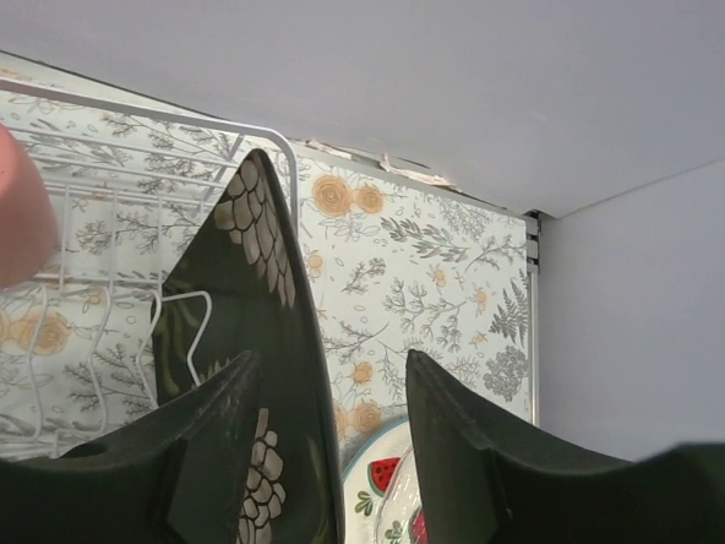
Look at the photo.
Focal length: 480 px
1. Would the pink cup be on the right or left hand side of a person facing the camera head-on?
right
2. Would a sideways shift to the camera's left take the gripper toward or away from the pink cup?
toward
